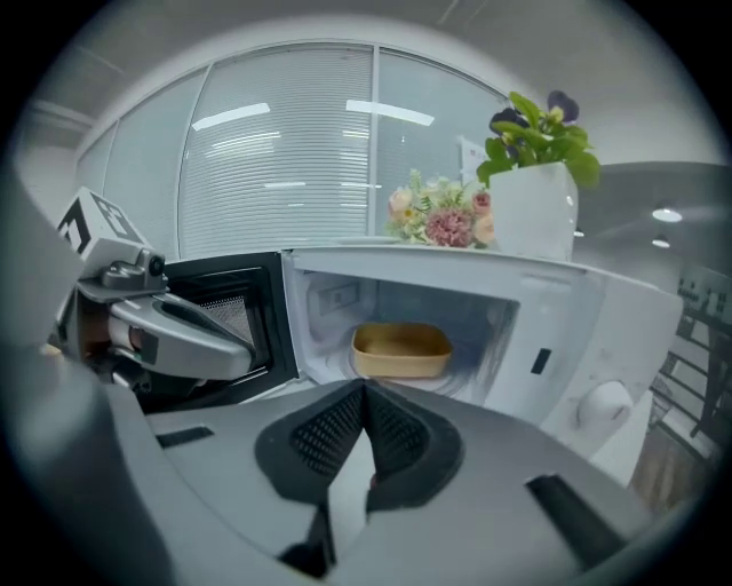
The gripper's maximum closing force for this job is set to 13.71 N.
Does the camera see point (375, 259) at a greater distance than point (302, 206)?
No
Point (348, 428) and point (340, 219): how much farther off is the second one? Roughly is fine.
28 inches farther.
Say the depth of the tan food container at (400, 350). Roughly is fine.
About 13 inches from the camera.
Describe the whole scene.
A white microwave stands with its door open and a tan container inside it, while pink and cream flowers and a white pot with a purple-flowered plant are on top. A gripper points toward it from the bottom of the view, and a second gripper-like device is on the left by the open door. Behind the microwave are glass panels with blinds, and ceiling lights are visible.
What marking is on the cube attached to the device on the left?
A black and white square pattern
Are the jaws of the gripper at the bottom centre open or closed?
The gripper's jaws are closed, with their tips touching.
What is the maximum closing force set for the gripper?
13.71 N
